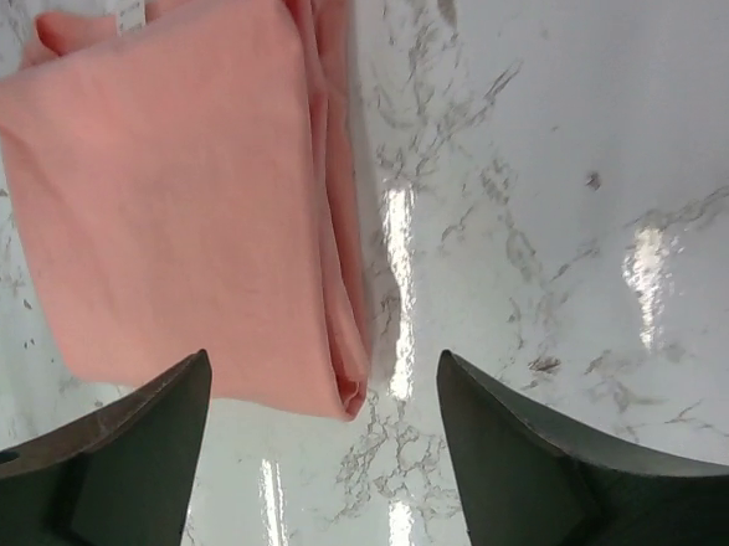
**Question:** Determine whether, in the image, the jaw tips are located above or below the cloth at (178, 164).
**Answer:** In the image, the jaw tips are below the cloth at (178, 164).

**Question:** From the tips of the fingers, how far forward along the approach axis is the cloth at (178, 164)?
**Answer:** It's 5.3 in.

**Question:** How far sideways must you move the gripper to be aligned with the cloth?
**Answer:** 3.0 in left, roughly.

